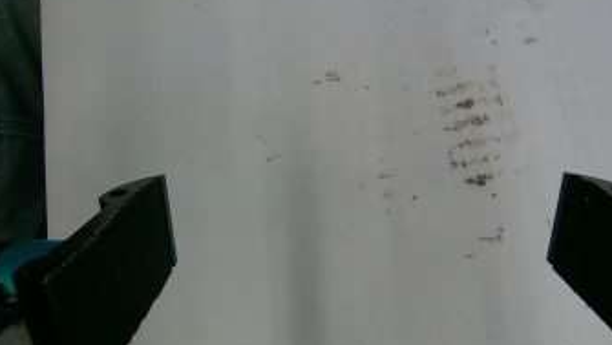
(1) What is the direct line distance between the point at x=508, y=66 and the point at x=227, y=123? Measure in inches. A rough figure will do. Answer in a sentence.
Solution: The 3D distance between the point at x=508, y=66 and the point at x=227, y=123 comes to 7 inches.
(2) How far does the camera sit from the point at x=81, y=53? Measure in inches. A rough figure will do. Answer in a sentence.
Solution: The distance between the lens and the point at x=81, y=53 is 9 inches.
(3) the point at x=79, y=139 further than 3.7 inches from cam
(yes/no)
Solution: Yes.
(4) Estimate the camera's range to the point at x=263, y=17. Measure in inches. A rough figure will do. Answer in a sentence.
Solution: The camera sees the point at x=263, y=17 at a depth of 9 inches.
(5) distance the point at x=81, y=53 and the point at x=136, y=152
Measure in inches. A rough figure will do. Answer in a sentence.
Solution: The straight-line distance between the point at x=81, y=53 and the point at x=136, y=152 is 3 inches.
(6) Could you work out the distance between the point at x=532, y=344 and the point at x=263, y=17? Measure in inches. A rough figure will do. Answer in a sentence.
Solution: distance from the point at x=532, y=344 to the point at x=263, y=17 is roughly 9 inches
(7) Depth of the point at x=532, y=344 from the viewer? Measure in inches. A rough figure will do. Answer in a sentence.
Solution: The point at x=532, y=344 appears at a camera distance of 8 inches.
